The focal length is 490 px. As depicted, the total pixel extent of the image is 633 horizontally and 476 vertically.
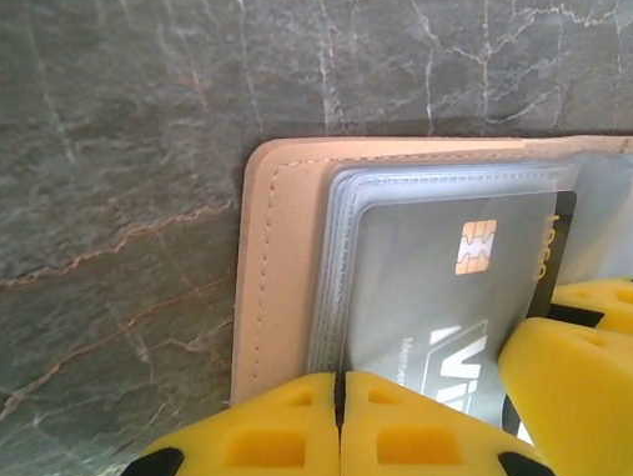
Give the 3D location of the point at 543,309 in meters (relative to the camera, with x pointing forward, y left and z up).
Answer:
(0.114, -0.054, -0.017)

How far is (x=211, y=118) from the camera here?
6.7 centimetres

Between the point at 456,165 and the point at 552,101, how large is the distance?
3.6 cm

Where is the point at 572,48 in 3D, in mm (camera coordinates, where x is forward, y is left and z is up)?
(101, -55, 41)

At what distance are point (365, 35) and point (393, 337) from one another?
55mm

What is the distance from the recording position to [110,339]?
0.073m

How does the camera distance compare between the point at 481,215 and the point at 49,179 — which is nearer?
the point at 49,179

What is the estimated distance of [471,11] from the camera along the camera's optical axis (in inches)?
3.27

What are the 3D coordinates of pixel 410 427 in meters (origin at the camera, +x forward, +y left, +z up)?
(0.072, -0.014, -0.027)

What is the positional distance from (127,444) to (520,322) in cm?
8.4

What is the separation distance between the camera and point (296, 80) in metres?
0.072

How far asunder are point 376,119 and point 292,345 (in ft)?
0.137

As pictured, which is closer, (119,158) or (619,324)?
(119,158)

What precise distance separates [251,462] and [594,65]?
108mm

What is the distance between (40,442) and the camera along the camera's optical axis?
7.5 centimetres

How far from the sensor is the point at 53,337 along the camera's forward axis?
6.9 cm

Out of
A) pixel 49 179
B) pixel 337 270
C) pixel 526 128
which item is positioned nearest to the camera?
pixel 49 179

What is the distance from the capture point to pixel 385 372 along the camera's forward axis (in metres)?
0.097

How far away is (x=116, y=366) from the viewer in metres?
0.076

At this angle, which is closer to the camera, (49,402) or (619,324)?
(49,402)

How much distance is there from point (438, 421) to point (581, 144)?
7.6 cm

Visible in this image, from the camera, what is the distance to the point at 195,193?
0.071 metres

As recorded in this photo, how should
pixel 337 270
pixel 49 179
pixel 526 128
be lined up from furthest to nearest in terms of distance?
pixel 526 128, pixel 337 270, pixel 49 179
